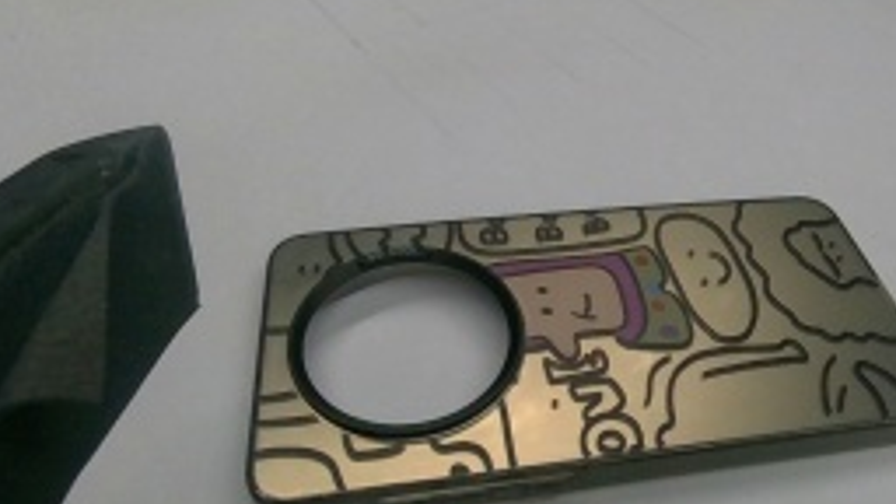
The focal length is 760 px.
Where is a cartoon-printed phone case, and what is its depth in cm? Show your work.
Pixel: (715, 348)
Edge pixels: (258, 386), (888, 297)
Apparent size = sqrt((888 - 258)^2 + (386 - 297)^2) = 636 px
Actual size ≈ 16.4 cm
Depth = focal length * actual size / apparent size = 760 * 16.4 / 636 = 19.6 cm
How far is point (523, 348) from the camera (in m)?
0.186
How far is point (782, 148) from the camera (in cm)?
27.0
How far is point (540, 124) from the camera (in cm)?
27.2
